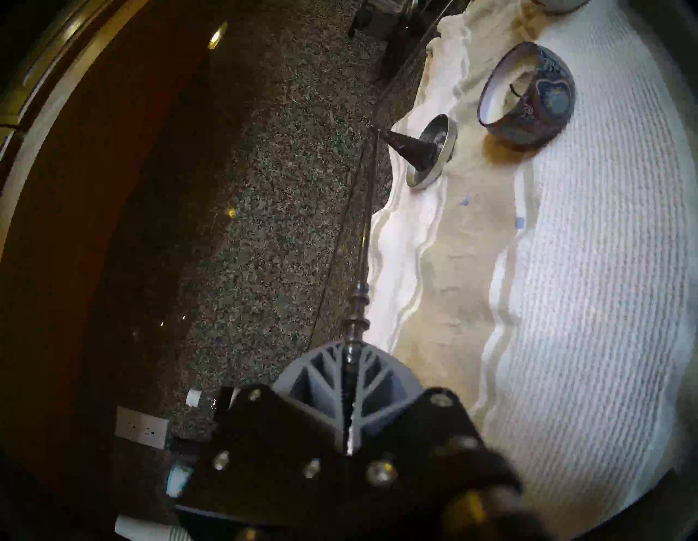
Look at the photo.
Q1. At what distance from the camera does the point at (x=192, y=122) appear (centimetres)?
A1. 53.3 cm.

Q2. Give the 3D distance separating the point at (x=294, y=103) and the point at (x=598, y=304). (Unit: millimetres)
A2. 707 mm.

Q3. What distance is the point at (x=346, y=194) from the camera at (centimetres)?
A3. 63.4 cm.

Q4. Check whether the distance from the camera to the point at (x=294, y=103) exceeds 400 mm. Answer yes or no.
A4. Yes.

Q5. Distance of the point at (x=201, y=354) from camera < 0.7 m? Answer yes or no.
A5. Yes.

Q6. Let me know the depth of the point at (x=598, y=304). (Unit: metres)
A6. 0.094 m.

